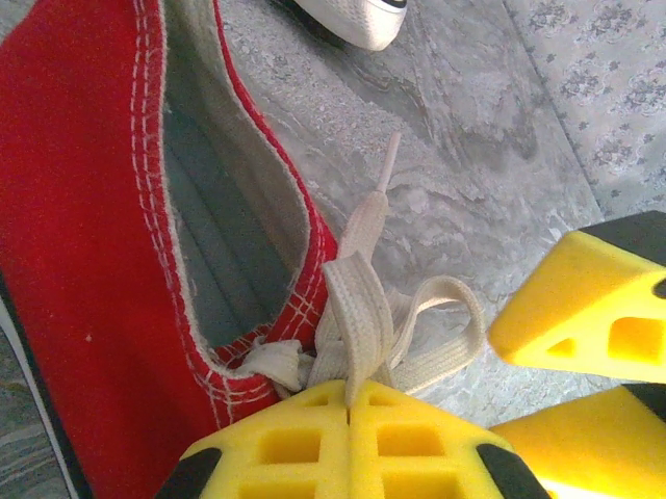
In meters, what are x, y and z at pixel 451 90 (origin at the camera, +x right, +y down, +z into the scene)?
(0.094, -0.132, 0.338)

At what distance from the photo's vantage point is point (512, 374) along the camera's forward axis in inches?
10.08

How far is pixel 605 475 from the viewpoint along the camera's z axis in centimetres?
10.4

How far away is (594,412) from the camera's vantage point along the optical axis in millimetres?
128

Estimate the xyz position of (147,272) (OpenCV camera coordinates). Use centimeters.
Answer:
(-3.6, 0.4, 7.6)

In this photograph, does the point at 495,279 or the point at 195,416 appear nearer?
the point at 195,416

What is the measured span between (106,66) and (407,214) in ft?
0.584

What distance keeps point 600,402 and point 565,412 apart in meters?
0.014

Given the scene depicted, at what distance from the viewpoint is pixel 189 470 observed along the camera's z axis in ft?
0.193

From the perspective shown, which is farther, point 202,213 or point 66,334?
point 202,213

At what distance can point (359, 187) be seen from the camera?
210mm

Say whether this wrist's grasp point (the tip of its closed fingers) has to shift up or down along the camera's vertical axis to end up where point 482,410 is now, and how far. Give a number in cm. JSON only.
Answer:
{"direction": "down", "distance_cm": 5.2}

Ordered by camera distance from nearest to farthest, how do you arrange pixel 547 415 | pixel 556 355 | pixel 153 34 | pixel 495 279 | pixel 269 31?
pixel 153 34 → pixel 556 355 → pixel 547 415 → pixel 269 31 → pixel 495 279

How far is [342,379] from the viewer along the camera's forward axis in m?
0.084

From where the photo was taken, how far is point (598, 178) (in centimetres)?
63.1

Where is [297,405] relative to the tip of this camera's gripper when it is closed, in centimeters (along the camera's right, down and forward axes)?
(-0.9, -0.5, -1.6)

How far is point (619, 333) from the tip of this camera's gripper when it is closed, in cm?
6.6

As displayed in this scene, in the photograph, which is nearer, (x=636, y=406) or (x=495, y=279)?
(x=636, y=406)

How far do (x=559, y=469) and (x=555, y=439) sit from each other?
0.012 meters

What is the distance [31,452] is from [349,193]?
0.501ft

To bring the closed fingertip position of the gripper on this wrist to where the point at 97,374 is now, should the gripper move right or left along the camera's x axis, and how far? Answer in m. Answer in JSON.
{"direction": "left", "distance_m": 0.048}

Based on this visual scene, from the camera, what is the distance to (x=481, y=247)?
282mm

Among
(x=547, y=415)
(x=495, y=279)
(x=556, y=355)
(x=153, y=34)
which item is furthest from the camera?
(x=495, y=279)

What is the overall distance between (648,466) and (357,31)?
0.691 ft

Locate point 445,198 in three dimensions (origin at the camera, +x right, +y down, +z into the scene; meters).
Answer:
(0.071, -0.035, 0.270)

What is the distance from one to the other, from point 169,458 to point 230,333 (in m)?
0.055

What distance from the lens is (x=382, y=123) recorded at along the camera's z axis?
246mm
